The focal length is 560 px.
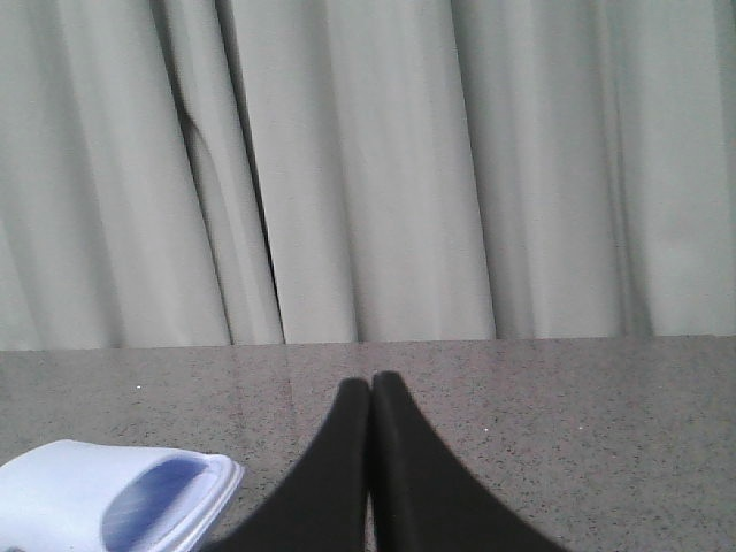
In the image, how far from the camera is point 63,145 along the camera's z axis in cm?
73.0

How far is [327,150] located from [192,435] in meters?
0.34

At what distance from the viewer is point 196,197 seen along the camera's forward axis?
0.71 metres

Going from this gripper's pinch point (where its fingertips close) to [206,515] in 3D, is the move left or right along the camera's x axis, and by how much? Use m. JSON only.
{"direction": "left", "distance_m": 0.073}

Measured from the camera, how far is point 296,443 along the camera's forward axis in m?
0.47

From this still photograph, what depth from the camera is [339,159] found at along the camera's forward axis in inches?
26.39

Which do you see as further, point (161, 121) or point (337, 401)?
point (161, 121)

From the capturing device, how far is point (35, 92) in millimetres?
709

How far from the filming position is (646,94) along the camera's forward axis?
1.873 ft

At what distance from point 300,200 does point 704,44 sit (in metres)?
0.44

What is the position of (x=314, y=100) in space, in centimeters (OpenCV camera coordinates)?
(-6.6, -18.6, 64.4)

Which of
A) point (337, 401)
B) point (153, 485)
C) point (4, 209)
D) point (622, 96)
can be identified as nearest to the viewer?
point (337, 401)

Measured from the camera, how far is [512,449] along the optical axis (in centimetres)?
42.9

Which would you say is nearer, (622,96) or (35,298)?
(622,96)

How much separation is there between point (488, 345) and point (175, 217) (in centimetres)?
41.3

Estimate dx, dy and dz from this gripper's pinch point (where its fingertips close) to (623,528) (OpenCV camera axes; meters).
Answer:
(0.147, 0.124, 0.217)

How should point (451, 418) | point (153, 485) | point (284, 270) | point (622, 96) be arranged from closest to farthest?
point (153, 485), point (451, 418), point (622, 96), point (284, 270)

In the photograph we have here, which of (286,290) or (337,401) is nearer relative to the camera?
(337,401)

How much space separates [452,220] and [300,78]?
23.3 cm

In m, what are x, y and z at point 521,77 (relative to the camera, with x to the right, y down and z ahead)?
(0.155, -0.194, 0.589)

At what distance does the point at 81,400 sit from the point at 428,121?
0.48m

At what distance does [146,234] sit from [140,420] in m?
0.27

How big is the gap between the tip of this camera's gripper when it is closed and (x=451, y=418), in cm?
38.6

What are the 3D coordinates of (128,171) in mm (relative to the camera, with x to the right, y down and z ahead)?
(-308, -116, 716)

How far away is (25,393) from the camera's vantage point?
2.141 feet

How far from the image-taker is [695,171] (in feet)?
1.88

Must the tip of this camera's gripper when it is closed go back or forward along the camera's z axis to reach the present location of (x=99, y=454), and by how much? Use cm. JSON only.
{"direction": "forward", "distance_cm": 19.2}
